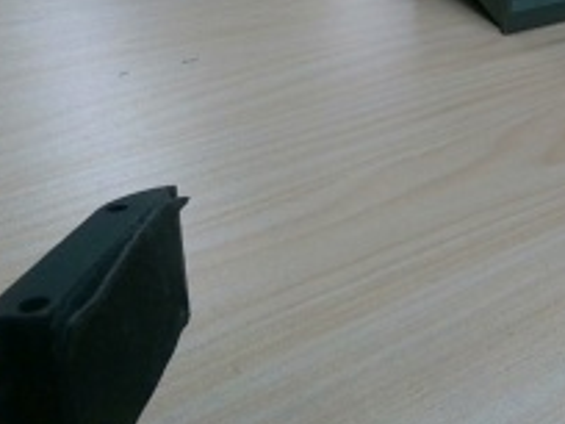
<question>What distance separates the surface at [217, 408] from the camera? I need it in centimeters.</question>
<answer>About 19.6 cm from the camera.</answer>
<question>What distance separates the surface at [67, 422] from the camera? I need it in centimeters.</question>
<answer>About 7.0 cm from the camera.</answer>
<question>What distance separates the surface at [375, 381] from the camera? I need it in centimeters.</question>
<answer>About 19.9 cm from the camera.</answer>
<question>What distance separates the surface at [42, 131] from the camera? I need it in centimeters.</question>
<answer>About 33.7 cm from the camera.</answer>
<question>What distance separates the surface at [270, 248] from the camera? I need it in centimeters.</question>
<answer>About 25.2 cm from the camera.</answer>
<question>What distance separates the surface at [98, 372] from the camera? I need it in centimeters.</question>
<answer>About 7.3 cm from the camera.</answer>
